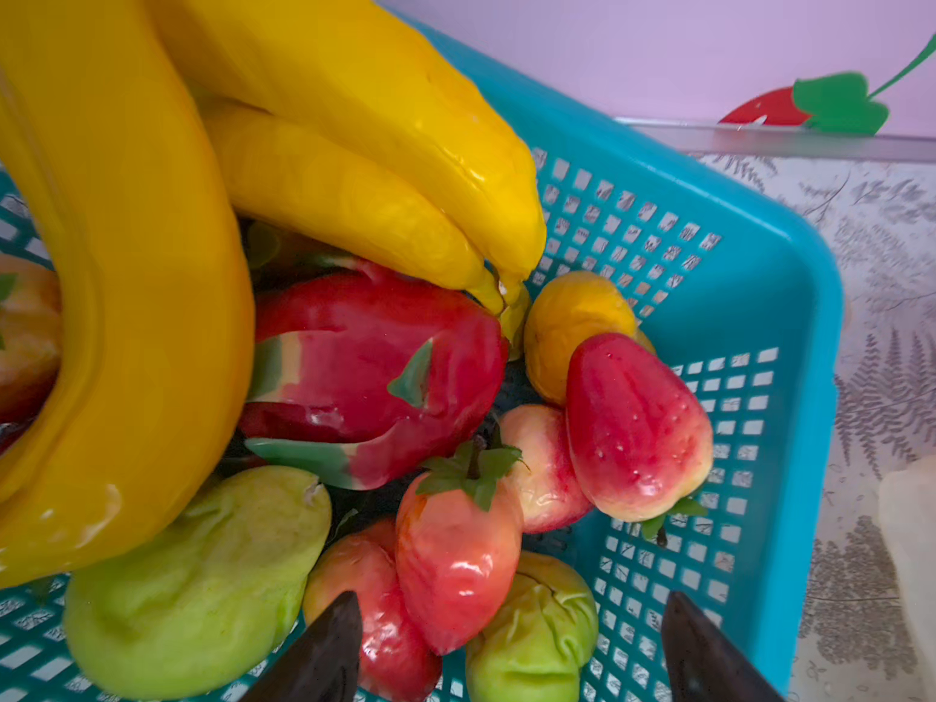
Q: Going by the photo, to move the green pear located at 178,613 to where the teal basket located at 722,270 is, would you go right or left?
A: Right.
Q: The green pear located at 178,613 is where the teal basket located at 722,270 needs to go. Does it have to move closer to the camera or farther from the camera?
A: Closer.
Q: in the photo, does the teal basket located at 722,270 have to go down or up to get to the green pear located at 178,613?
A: Down.
